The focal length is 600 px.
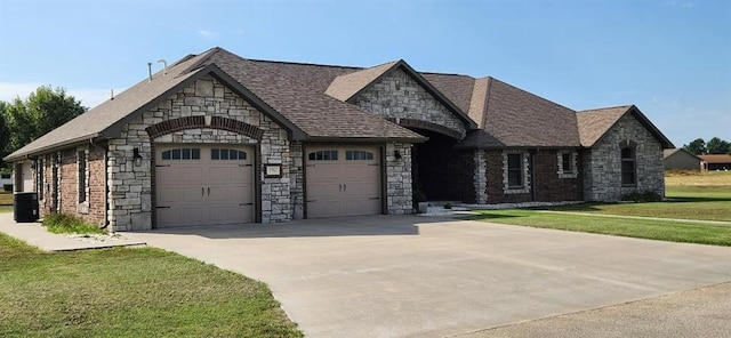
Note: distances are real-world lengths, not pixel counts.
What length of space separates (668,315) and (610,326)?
85 cm

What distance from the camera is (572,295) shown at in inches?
293

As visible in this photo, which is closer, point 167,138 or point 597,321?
point 597,321

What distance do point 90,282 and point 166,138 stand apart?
785cm

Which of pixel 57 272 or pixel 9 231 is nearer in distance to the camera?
pixel 57 272

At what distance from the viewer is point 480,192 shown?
25.0 metres

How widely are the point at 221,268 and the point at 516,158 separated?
1941 centimetres

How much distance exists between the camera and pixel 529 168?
26328 millimetres

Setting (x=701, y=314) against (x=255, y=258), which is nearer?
(x=701, y=314)

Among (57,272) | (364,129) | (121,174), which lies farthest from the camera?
(364,129)

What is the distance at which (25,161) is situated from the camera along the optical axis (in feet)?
99.2

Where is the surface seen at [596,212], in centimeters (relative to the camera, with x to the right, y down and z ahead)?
(798, 152, 2081)

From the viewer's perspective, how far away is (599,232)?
14008 mm

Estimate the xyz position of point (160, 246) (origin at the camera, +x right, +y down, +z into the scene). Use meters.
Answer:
(-4.20, 1.58, 12.35)

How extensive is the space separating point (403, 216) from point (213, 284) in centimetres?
1191

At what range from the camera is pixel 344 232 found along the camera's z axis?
14742 mm

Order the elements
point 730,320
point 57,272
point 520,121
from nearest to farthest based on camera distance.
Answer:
point 730,320 → point 57,272 → point 520,121

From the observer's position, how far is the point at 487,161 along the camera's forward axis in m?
25.2

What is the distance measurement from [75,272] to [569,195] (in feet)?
74.9

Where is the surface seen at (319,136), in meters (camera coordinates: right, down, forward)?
(-1.36, -0.96, 17.73)

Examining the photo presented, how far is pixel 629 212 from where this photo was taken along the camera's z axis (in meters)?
20.6

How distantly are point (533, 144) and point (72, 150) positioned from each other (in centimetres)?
1775

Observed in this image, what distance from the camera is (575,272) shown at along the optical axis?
896cm
